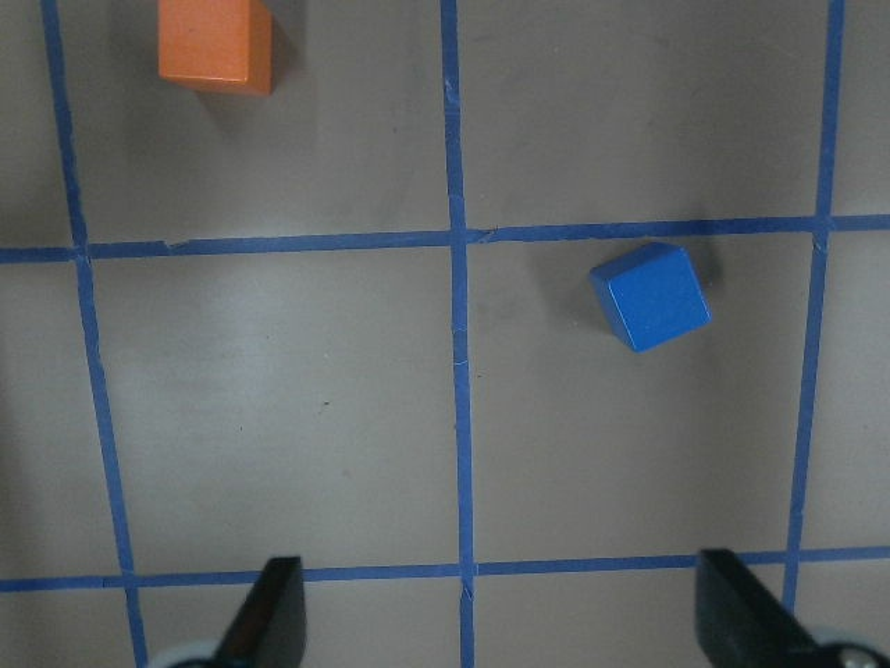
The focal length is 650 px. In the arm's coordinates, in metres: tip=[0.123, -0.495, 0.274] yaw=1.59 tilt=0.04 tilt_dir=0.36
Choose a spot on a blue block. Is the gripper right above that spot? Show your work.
Blue block: pixel (650, 295)
Going straight down, the gripper lands at: (463, 363)
Offset right in the image ≈ 0.108 m
Offset up in the image ≈ 0.048 m
Image right, in the arm's axes = (cos(yaw), sin(yaw)) = (cos(1.59), sin(1.59)) = (-0.019, 1.000)
Image up, in the arm's axes = (-sin(yaw), cos(yaw)) = (-1.000, -0.019)
Move = offset right × image right + offset up × image up = 0.108 × (-0.019, 1.000) + 0.048 × (-1.000, -0.019) = (-0.050, 0.107) m
New position = tip + move = (0.123, -0.495) + (-0.050, 0.107) = (0.073, -0.388) m
Distance to move = √((-0.050)² + 0.107²) = 0.118 m
Lined up (within 0.02 m)? 0.118 ≥ 0.02, so no
